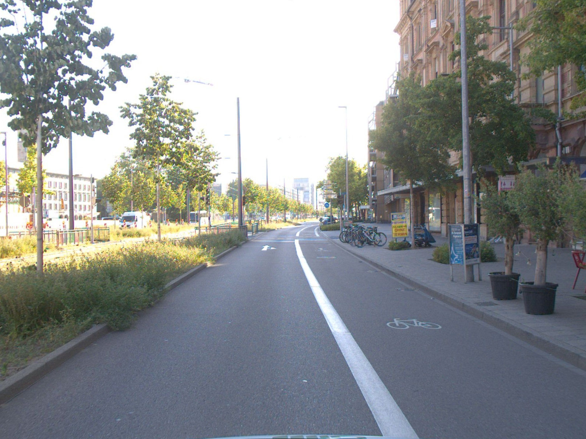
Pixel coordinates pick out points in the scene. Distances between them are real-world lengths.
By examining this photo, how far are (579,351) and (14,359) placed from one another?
5.98 m

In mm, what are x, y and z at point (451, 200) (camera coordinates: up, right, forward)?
(1114, 9890, 37001)

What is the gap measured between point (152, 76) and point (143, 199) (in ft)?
147

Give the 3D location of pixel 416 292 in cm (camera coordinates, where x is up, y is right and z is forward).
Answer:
(-152, 267, 1283)

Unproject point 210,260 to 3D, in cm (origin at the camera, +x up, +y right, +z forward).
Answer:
(-124, -261, 1864)

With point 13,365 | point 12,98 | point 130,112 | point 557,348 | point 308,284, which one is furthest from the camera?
point 130,112

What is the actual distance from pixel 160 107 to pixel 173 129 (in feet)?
2.74

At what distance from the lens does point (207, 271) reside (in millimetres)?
16860

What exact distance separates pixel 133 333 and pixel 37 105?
3869 millimetres

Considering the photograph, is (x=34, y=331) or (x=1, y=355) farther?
(x=34, y=331)

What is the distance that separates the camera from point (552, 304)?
28.9ft

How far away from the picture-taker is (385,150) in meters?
26.7

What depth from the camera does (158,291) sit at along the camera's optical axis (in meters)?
10.3

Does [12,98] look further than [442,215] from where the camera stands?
No

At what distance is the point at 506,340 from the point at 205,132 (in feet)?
76.6

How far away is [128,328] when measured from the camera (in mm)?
8013

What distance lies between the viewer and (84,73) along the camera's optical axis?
9.56m

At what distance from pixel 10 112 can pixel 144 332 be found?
164 inches

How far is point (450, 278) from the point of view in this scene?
549 inches

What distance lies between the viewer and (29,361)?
5.90m

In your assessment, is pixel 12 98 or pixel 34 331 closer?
pixel 34 331

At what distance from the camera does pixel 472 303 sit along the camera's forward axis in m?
10.1

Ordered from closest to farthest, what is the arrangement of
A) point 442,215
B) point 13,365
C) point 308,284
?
point 13,365 → point 308,284 → point 442,215
